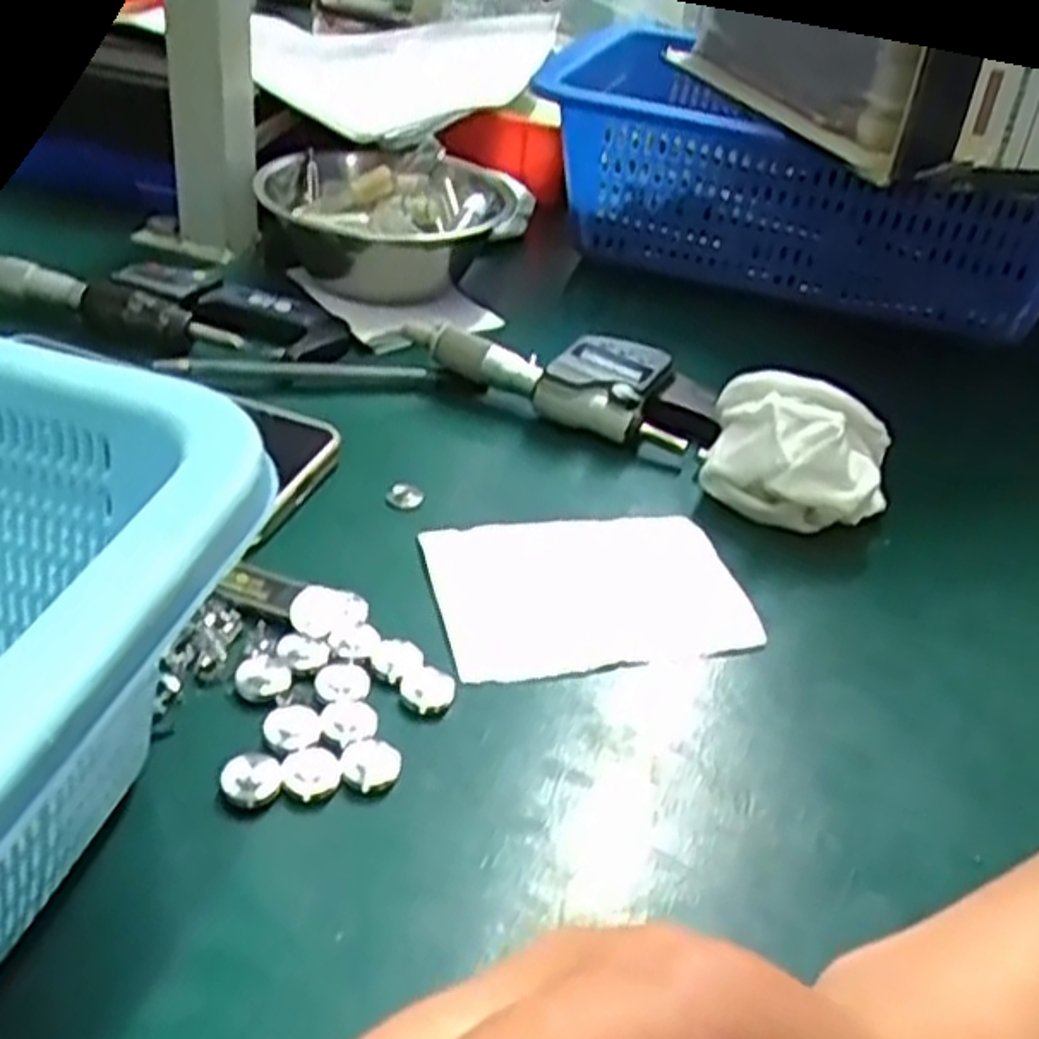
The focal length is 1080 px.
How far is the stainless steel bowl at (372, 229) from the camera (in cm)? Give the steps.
Opposite edges: (253, 193), (534, 204)
True size: about 14.7 cm
Size in the image = sqrt((534 - 253)^2 + (204 - 193)^2) = 281 px
Depth = focal length * true size / size in the image = 1080 * 14.7 / 281 = 56.5 cm
